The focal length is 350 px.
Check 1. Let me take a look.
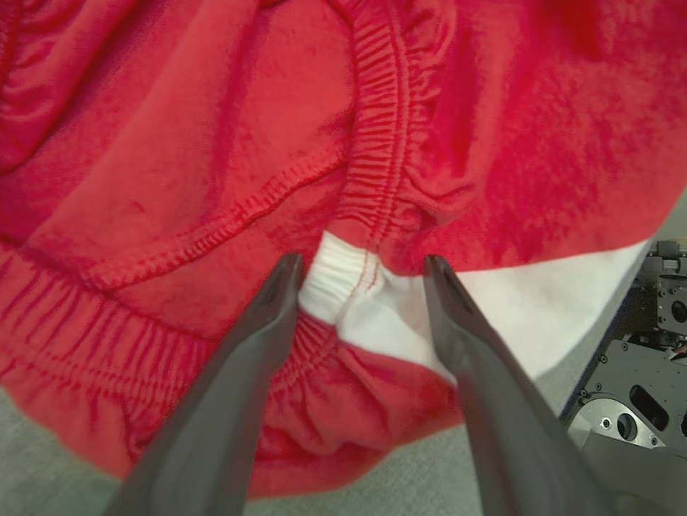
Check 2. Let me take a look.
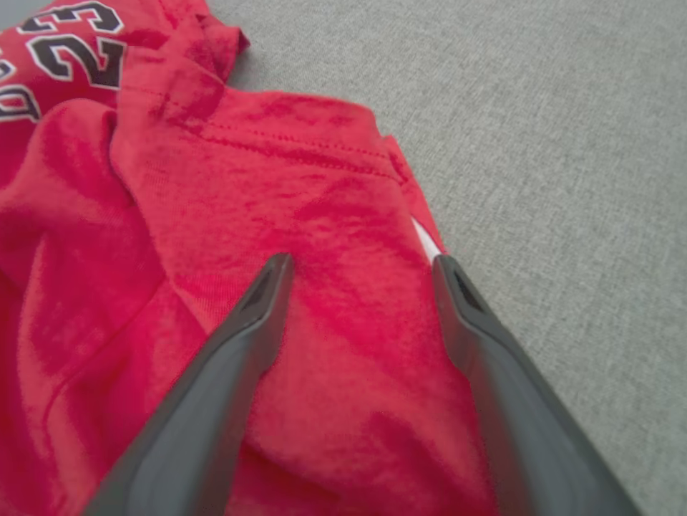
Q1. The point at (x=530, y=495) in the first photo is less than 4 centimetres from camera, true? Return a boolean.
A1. False

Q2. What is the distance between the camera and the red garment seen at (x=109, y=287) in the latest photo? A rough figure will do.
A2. 10 centimetres.

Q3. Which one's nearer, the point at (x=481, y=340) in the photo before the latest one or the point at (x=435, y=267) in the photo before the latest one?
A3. The point at (x=481, y=340) in the photo before the latest one.

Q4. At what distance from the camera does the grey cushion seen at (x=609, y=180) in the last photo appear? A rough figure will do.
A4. 12 centimetres.

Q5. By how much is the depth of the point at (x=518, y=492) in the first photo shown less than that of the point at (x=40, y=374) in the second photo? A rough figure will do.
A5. 3 centimetres.

